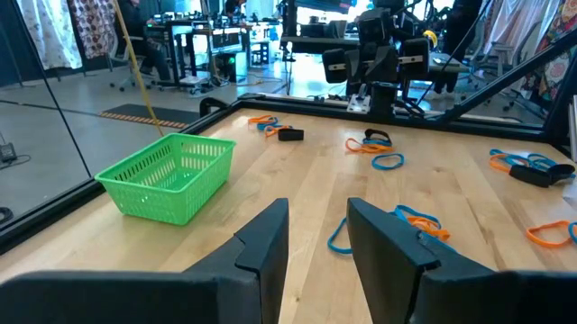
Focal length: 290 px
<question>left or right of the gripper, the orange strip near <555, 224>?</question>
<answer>I'm going with right.</answer>
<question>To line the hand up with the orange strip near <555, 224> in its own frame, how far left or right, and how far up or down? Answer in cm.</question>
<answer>Aligning the claw with the orange strip near <555, 224> in the gripper's frame takes 32.3 centimetres to the right and 14.0 centimetres down.</answer>
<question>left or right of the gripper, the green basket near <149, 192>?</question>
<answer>I'm going with left.</answer>
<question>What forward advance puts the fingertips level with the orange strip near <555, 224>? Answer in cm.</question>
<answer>22.2 centimetres or so.</answer>
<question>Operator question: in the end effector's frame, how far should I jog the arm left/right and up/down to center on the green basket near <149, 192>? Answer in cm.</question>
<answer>It's 16.3 centimetres to the left and 7.8 centimetres down.</answer>
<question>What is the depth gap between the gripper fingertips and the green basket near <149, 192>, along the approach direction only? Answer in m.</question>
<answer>Estimated 0.186 metres.</answer>
